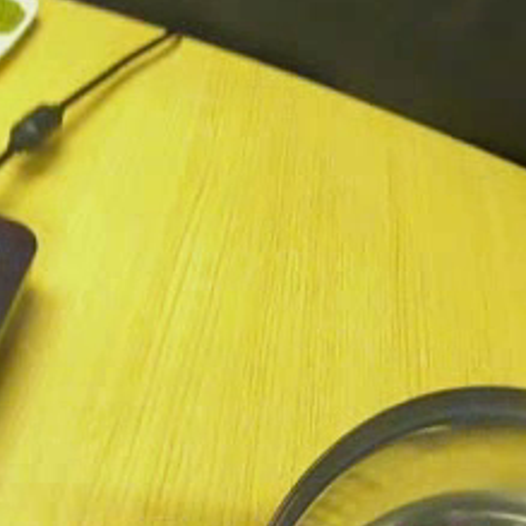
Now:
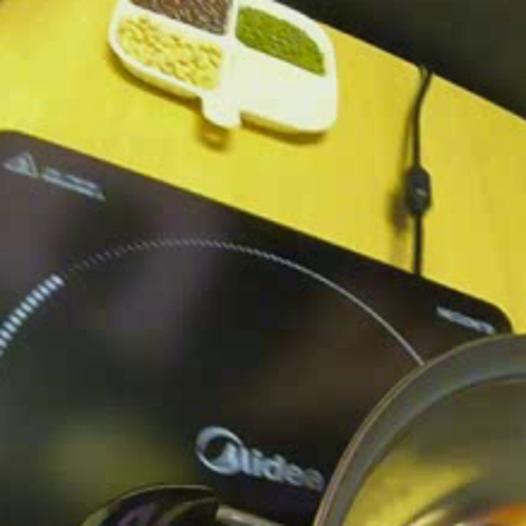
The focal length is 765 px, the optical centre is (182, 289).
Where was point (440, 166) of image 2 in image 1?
[130, 116]
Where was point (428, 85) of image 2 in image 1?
[172, 46]
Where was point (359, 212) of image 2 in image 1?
out of view
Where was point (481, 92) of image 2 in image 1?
[249, 55]
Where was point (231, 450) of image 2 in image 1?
out of view
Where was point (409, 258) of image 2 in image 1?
[16, 205]
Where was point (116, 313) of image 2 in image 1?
out of view
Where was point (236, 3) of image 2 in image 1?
out of view
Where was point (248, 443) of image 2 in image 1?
out of view
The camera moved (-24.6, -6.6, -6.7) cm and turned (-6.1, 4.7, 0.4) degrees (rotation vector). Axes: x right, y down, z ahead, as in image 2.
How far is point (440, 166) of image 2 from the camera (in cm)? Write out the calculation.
In image 1: (130, 116)
Lens distortion: too large to triangulate
Depth ≈ 50.5 cm
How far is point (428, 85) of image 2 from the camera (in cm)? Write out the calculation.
In image 1: (172, 46)
Lens distortion: too large to triangulate
Depth ≈ 56.2 cm
